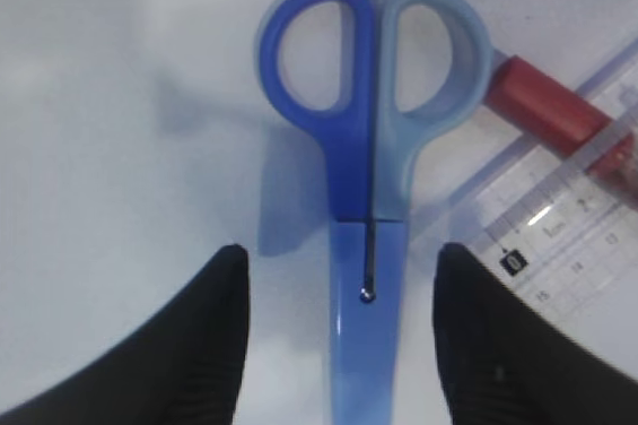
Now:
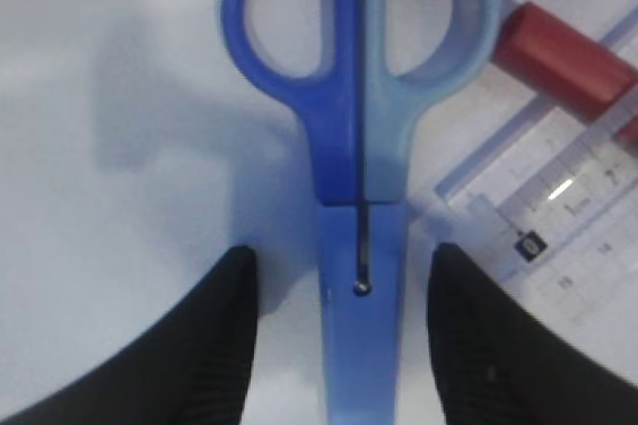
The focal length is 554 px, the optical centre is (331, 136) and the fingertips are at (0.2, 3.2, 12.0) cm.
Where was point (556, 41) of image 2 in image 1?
[537, 89]
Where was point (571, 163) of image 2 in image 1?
[550, 192]
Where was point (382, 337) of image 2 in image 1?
[385, 340]
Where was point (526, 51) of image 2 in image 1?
[513, 96]
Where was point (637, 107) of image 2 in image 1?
[605, 147]
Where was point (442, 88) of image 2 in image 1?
[441, 125]
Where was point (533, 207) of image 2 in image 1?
[516, 229]
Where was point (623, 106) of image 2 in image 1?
[593, 146]
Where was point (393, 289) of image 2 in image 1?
[395, 298]
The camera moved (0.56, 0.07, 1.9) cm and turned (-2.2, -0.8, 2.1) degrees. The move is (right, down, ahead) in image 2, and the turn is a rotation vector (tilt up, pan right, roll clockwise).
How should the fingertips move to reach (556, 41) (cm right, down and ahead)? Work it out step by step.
Match in image 1: (537, 89)
Lens distortion: small
Corrected for the turn = (537, 89) rotated by (2.2, 0.8, -2.1) degrees = (544, 59)
Parallax in y = 59 - 41 = 18 px
Pixels from centre = 59 - 136 = -77 px
Depth = (focal length * move down - pixels from centre * move ahead) / parallax = (554 * 0.07 - (-77) * 1.9) / 18 = (38.78 - (-146.3)) / 18 = 185.08 / 18 = 10.3 cm
Right of the camera = (x - centre x) * depth / focal length = (556 - 331) * 10.3 / 554 = 4.2 cm
Down from the camera = (y - centre y) * depth / focal length = (41 - 136) * 10.3 / 554 = -1.8 cm
From the fingertips = (right, down, depth) - fingertips = (4.2, -1.8, 10.3) - (0.2, 3.2, 12.0) = (4.0, -5.0, -1.7) cm
If I closed now, would that point be between the fingertips? no
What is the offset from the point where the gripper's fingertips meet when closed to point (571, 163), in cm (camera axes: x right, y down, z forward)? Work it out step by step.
Match in image 1: (550, 192)
Lens distortion: small
Corrected for the turn = (550, 192) rotated by (2.2, 0.8, -2.1) degrees = (560, 163)
Parallax in x = 560 - 571 = -11 px
Pixels from centre = 560 - 331 = 229 px
Depth = (focal length * move right - pixels from centre * move ahead) / parallax = (554 * 0.56 - 229 * 1.9) / (-11) = (310.24 - 435.1) / (-11) = -124.86 / (-11) = 11.4 cm
Right of the camera = (x - centre x) * depth / focal length = (571 - 331) * 11.4 / 554 = 4.9 cm
Down from the camera = (y - centre y) * depth / focal length = (163 - 136) * 11.4 / 554 = 0.6 cm
From the fingertips = (right, down, depth) - fingertips = (4.9, 0.6, 11.4) - (0.2, 3.2, 12.0) = (4.7, -2.6, -0.6) cm
If I closed now, would that point be between the fingertips? no
